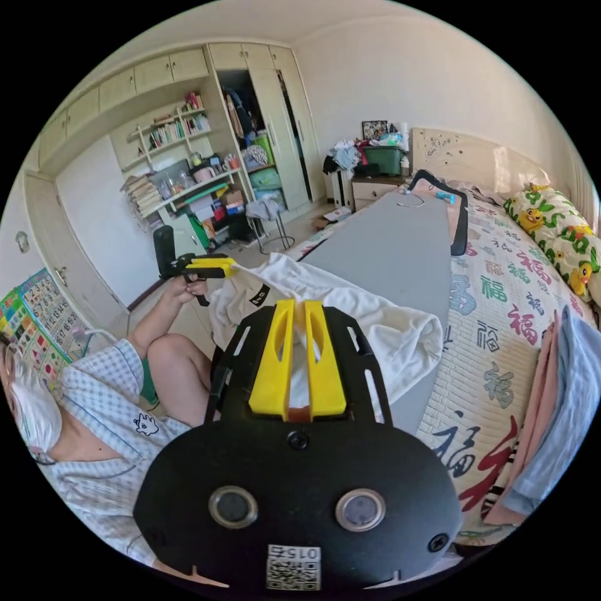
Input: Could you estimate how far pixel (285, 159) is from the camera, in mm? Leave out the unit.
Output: 2116
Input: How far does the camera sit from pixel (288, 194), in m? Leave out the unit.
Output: 2.460
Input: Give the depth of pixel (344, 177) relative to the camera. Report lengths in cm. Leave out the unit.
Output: 190.4
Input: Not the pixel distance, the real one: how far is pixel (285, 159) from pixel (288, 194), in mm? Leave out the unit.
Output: 550
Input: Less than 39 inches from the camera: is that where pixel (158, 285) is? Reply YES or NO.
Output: NO
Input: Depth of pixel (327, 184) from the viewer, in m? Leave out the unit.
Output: 2.754
